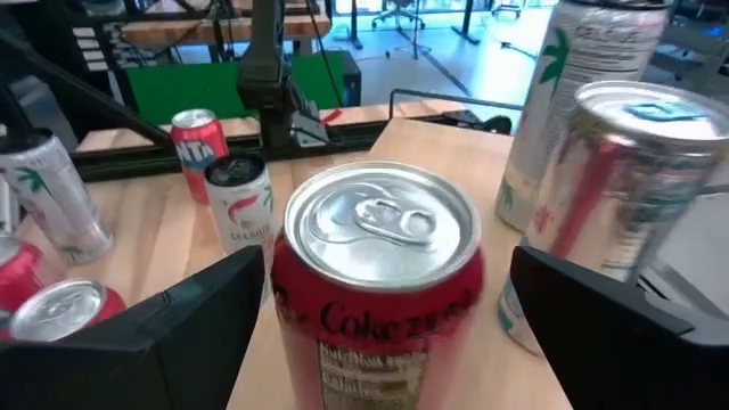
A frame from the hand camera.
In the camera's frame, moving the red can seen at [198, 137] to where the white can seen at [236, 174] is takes 10 cm right, 6 cm down and 15 cm back.
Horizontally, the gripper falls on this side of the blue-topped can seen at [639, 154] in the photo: left
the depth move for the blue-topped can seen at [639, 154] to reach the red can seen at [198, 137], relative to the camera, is farther
